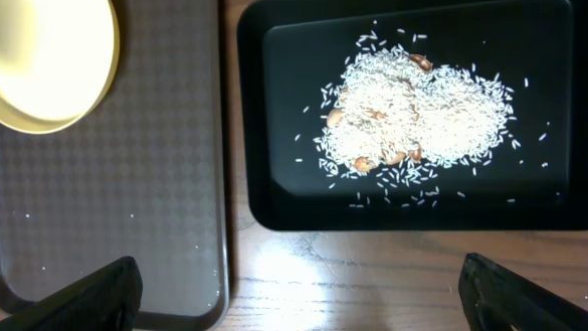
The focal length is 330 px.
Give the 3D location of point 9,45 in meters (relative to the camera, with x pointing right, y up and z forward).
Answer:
(-0.296, 0.125, 0.335)

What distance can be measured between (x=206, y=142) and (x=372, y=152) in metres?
0.156

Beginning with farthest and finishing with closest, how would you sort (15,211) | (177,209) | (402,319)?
1. (15,211)
2. (177,209)
3. (402,319)

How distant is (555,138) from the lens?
0.260 metres

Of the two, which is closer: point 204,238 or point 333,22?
point 333,22

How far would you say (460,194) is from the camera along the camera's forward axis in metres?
0.278

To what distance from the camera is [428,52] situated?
269 mm

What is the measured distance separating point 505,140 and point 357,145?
0.120 metres

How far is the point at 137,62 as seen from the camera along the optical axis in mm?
317

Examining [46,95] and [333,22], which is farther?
[46,95]

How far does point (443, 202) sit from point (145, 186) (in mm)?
286

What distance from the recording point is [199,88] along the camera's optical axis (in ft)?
1.013

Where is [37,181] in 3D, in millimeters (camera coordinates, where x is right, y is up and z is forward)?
(-281, -18, 353)

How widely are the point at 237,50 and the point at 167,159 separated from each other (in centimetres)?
13.2

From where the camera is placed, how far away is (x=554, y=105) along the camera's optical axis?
258mm

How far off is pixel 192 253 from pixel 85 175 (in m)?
0.141

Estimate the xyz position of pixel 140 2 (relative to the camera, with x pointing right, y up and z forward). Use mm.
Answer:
(-148, 157, 310)

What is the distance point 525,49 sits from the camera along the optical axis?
0.256 metres

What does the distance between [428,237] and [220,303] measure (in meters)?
0.211

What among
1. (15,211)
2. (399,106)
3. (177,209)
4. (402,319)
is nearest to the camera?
(399,106)

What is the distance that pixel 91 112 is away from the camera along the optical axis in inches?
13.08

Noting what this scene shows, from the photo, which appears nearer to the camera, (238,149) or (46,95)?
(238,149)

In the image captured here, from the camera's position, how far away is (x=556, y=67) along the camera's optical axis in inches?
10.01
